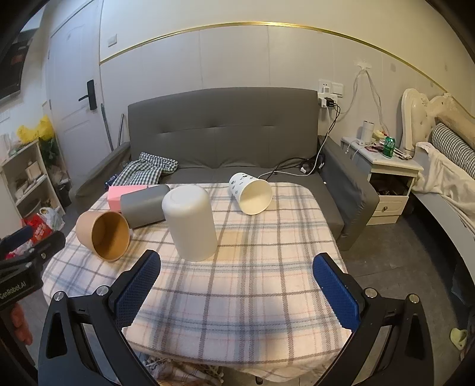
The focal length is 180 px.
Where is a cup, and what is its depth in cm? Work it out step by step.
Position in the image: (253, 193)
Endpoints: (236, 200), (266, 181)
Size in pixels = sqrt((266 - 236)**2 + (200 - 181)**2) = 36 px
Real size ~ 6.6 cm
Depth = focal length * real size / size in pixels = 180 * 6.6 / 36 = 33.0 cm
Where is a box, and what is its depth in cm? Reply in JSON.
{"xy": [114, 193], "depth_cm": 33.8}
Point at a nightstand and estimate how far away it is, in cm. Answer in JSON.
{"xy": [391, 178], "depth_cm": 97.2}
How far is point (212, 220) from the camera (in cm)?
26.1
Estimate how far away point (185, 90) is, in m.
0.929
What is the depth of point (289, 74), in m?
0.842
